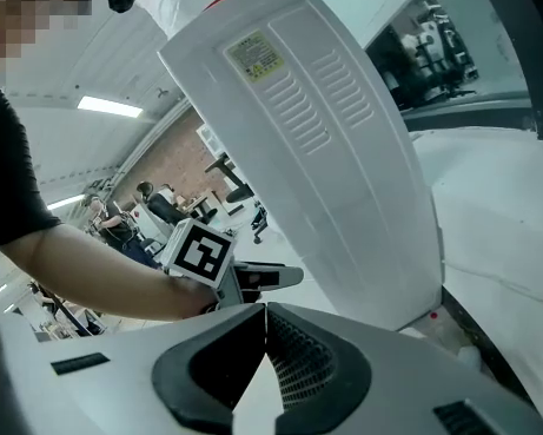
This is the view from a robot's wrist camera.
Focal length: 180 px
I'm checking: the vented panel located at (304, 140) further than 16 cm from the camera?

Yes

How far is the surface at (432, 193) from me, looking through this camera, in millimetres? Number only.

275

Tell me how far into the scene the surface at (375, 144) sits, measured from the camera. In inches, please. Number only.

9.7

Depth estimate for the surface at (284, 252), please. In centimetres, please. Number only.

123.2

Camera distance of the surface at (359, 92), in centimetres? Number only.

22.1

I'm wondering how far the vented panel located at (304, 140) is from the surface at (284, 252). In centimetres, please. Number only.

104.8

